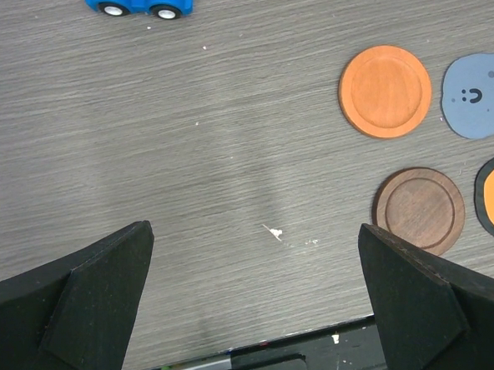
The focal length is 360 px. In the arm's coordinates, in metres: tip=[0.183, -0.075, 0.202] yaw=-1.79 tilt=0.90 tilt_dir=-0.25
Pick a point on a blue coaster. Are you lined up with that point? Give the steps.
Blue coaster: pixel (483, 88)
Going straight down, the gripper lands at: (247, 210)
Offset right in the image ~ 0.232 m
Offset up in the image ~ 0.121 m
Image right, in the arm's axes = (cos(yaw), sin(yaw)) = (cos(-1.79), sin(-1.79)) = (-0.217, -0.976)
Image up, in the arm's axes = (-sin(yaw), cos(yaw)) = (0.976, -0.217)
Move = offset right * image right + offset up * image up = 0.232 * (-0.217, -0.976) + 0.121 * (0.976, -0.217) = (0.068, -0.253) m
New position = tip + move = (0.183, -0.075) + (0.068, -0.253) = (0.251, -0.328) m
Length of the move = sqrt(0.068**2 + (-0.253)**2) = 0.262 m
Lined up (within 0.02 m)? 0.262 >= 0.02, so no
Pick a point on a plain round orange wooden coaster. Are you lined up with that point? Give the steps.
Plain round orange wooden coaster: pixel (385, 82)
Going straight down, the gripper lands at: (247, 210)
Offset right in the image ~ 0.131 m
Offset up in the image ~ 0.124 m
Image right, in the arm's axes = (cos(yaw), sin(yaw)) = (cos(-1.79), sin(-1.79)) = (-0.217, -0.976)
Image up, in the arm's axes = (-sin(yaw), cos(yaw)) = (0.976, -0.217)
Move = offset right * image right + offset up * image up = 0.131 * (-0.217, -0.976) + 0.124 * (0.976, -0.217) = (0.093, -0.155) m
New position = tip + move = (0.183, -0.075) + (0.093, -0.155) = (0.276, -0.230) m
Length of the move = sqrt(0.093**2 + (-0.155)**2) = 0.181 m
Lined up (within 0.02 m)? 0.181 >= 0.02, so no
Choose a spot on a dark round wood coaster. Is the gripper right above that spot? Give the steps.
Dark round wood coaster: pixel (419, 204)
Going straight down, the gripper lands at: (247, 210)
Offset right in the image ~ 0.164 m
Offset up in the image ~ 0.007 m
Image right, in the arm's axes = (cos(yaw), sin(yaw)) = (cos(-1.79), sin(-1.79)) = (-0.217, -0.976)
Image up, in the arm's axes = (-sin(yaw), cos(yaw)) = (0.976, -0.217)
Move = offset right * image right + offset up * image up = 0.164 * (-0.217, -0.976) + 0.007 * (0.976, -0.217) = (-0.029, -0.162) m
New position = tip + move = (0.183, -0.075) + (-0.029, -0.162) = (0.154, -0.237) m
Length of the move = sqrt((-0.029)**2 + (-0.162)**2) = 0.165 m
Lined up (within 0.02 m)? 0.165 >= 0.02, so no
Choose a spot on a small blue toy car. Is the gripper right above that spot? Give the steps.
Small blue toy car: pixel (161, 0)
Going straight down, the gripper lands at: (247, 210)
Offset right in the image ~ -0.077 m
Offset up in the image ~ 0.184 m
Image right, in the arm's axes = (cos(yaw), sin(yaw)) = (cos(-1.79), sin(-1.79)) = (-0.217, -0.976)
Image up, in the arm's axes = (-sin(yaw), cos(yaw)) = (0.976, -0.217)
Move = offset right * image right + offset up * image up = -0.077 * (-0.217, -0.976) + 0.184 * (0.976, -0.217) = (0.196, 0.035) m
New position = tip + move = (0.183, -0.075) + (0.196, 0.035) = (0.379, -0.040) m
Length of the move = sqrt(0.196**2 + 0.035**2) = 0.199 m
Lined up (within 0.02 m)? 0.199 >= 0.02, so no
